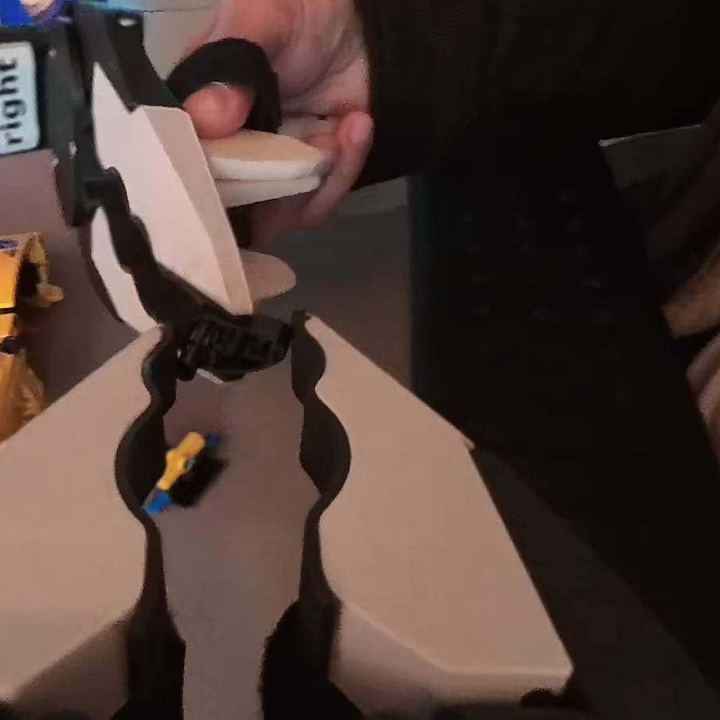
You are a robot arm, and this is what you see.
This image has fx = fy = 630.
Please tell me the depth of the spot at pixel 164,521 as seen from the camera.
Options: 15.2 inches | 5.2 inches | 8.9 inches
8.9 inches
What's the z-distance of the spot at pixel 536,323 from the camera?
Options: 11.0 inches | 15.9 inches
11.0 inches
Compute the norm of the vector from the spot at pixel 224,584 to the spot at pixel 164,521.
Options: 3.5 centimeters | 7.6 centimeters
3.5 centimeters
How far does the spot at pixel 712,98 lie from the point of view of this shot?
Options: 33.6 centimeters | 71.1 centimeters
33.6 centimeters
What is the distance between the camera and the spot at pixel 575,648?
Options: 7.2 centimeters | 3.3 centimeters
7.2 centimeters
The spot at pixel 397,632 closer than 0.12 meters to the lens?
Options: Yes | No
Yes
